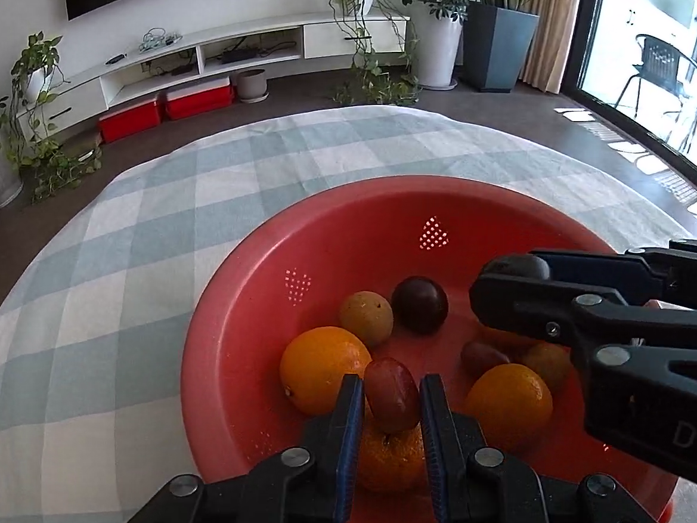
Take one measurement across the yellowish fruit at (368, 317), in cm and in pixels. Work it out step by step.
True span ≈ 2.8 cm
Edge pixels: (345, 299), (390, 334)
Apparent span = √((390 - 345)² + (334 - 299)²) = 57 px
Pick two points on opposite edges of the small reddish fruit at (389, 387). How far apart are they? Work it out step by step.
True span ≈ 2.6 cm
Edge pixels: (380, 358), (404, 430)
Apparent span = √((404 - 380)² + (430 - 358)²) = 76 px
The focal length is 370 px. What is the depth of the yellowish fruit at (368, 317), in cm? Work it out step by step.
Depth = focal length · true span / apparent span = 370 · 2.8 / 57 = 18.2 cm
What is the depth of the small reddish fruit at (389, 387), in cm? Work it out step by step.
Depth = focal length · true span / apparent span = 370 · 2.6 / 76 = 12.7 cm
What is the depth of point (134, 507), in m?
0.122
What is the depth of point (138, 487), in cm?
12.9
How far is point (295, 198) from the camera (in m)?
0.275
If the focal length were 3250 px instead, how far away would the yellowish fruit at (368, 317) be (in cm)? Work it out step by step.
Depth = focal length · true span / apparent span = 3250 · 2.8 / 57 = 159.6 cm
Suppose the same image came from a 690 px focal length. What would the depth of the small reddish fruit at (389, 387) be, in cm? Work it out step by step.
Depth = focal length · true span / apparent span = 690 · 2.6 / 76 = 23.6 cm
